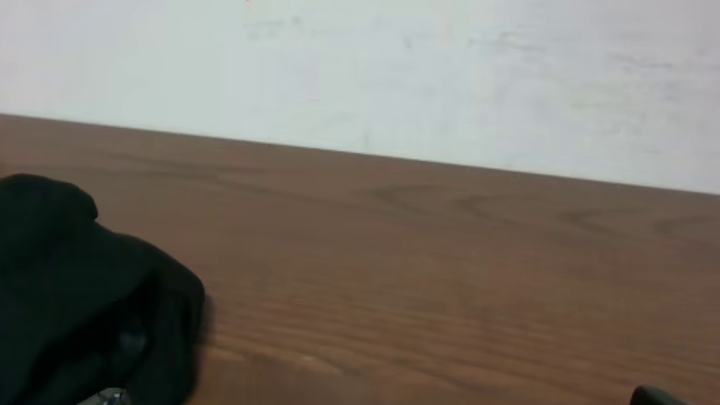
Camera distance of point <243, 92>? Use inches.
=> 23.9 in
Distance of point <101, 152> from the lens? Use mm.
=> 577 mm
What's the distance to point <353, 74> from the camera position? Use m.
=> 0.581 m
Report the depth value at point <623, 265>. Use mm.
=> 447 mm
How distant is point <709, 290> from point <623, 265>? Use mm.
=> 71 mm
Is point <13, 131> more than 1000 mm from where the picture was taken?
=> No
